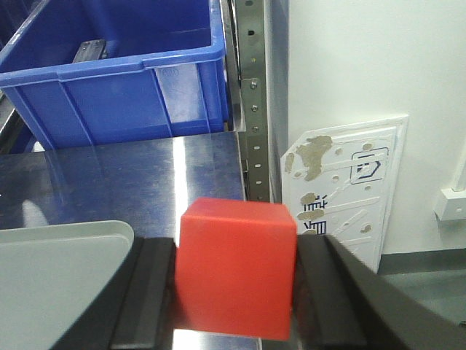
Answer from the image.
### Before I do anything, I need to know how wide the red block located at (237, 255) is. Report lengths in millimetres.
32 millimetres.

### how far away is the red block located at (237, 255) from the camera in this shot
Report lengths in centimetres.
9.7 centimetres.

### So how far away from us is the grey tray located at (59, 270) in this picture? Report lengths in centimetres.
37.5 centimetres.

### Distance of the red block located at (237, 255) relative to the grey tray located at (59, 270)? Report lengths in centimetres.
34.4 centimetres.

